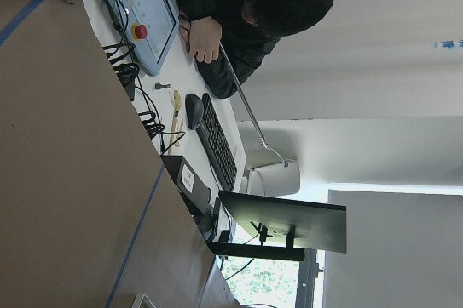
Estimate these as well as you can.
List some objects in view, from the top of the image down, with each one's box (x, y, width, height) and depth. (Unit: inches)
black keyboard: [196, 94, 41, 97], 52.3 in
black computer mouse: [185, 94, 19, 36], 45.8 in
black box: [162, 156, 49, 60], 42.7 in
black computer monitor: [208, 191, 138, 70], 42.8 in

